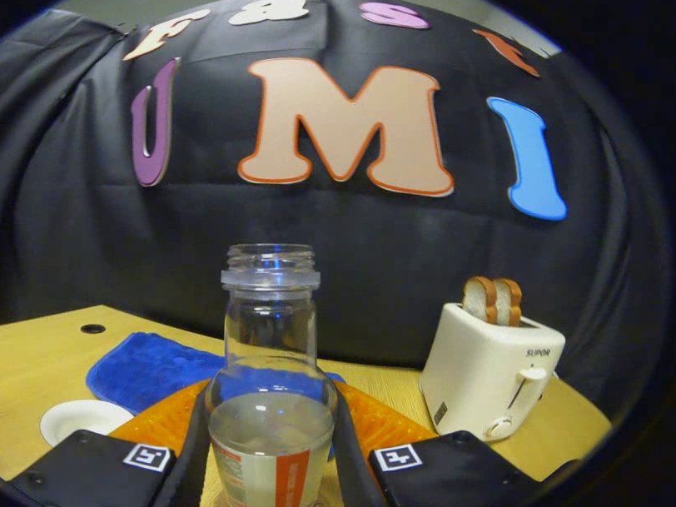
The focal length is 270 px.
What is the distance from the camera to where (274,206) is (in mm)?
410

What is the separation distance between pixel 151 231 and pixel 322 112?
41.7cm

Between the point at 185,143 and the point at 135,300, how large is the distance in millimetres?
415

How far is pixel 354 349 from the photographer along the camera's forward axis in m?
0.451

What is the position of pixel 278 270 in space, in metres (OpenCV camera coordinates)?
(-0.022, 0.007, 0.096)

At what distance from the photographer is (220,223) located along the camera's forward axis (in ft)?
1.379

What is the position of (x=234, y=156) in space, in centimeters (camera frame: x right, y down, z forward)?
(-16.8, -19.2, 40.3)

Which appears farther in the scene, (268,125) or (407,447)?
(268,125)

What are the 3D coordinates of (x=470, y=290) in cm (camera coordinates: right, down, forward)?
(18.5, 5.3, 33.0)

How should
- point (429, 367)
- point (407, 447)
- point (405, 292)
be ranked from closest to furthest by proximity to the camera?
point (407, 447)
point (429, 367)
point (405, 292)

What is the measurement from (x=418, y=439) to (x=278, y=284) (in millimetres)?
91

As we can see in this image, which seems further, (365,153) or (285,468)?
(365,153)

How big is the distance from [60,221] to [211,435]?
0.658m

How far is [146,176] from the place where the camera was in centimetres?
41.4

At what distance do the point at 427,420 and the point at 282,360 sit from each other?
0.316 metres

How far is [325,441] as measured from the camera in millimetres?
86

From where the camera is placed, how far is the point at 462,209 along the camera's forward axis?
400 mm

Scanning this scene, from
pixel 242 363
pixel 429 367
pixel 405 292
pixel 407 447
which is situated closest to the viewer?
pixel 407 447

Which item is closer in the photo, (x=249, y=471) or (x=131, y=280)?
(x=249, y=471)

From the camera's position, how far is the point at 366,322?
1.426 ft

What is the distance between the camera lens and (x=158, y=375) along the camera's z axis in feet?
0.782

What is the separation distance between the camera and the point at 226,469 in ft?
0.243

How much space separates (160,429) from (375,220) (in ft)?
1.277
